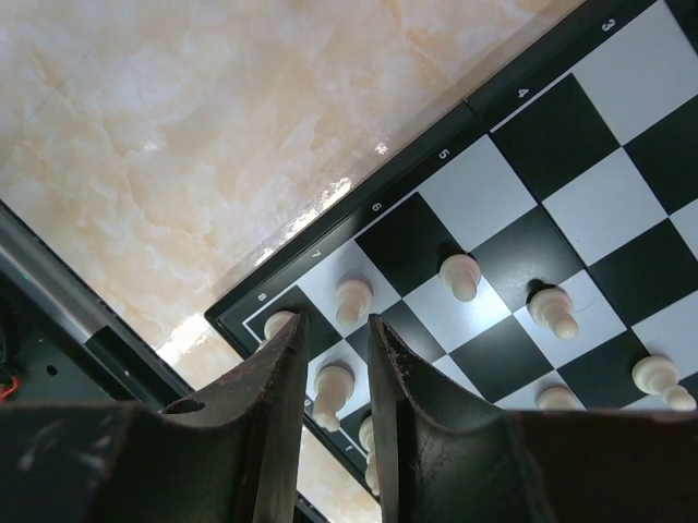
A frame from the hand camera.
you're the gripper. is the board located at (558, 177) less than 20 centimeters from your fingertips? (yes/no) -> Yes.
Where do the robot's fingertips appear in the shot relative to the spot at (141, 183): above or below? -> Below.
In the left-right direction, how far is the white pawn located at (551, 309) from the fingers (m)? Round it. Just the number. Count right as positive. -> 0.08
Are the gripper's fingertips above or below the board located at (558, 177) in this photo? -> Below.
